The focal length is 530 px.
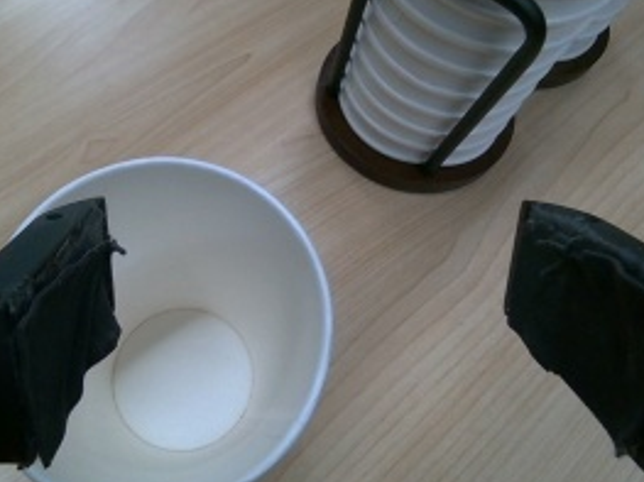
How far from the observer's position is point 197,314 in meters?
0.236

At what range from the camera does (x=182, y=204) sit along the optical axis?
0.531 feet

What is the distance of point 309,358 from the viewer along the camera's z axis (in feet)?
0.477

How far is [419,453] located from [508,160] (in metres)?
0.160

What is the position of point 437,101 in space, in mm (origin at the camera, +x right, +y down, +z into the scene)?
(47, -58, 226)

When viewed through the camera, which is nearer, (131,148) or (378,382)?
(378,382)

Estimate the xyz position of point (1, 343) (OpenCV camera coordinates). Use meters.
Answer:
(-0.040, 0.013, 0.062)

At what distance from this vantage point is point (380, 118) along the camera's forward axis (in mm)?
251

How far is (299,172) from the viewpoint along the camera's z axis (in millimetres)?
275

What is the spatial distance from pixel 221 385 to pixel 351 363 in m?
0.058

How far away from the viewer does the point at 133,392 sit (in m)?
0.218

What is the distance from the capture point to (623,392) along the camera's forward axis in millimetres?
79

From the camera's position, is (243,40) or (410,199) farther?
(243,40)

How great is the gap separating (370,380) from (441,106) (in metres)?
0.122

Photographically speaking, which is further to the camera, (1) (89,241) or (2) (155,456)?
(2) (155,456)

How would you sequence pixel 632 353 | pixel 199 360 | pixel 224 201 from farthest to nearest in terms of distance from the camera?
pixel 199 360
pixel 224 201
pixel 632 353

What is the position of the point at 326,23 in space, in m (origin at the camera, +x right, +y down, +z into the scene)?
(0.002, -0.131, 0.318)

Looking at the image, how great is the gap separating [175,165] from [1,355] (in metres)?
0.088

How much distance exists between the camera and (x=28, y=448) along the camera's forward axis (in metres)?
0.068

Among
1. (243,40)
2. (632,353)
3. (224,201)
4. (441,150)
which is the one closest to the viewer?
(632,353)

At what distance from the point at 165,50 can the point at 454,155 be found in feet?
0.552

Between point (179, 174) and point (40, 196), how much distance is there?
0.448 feet

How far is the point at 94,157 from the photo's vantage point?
0.258 metres
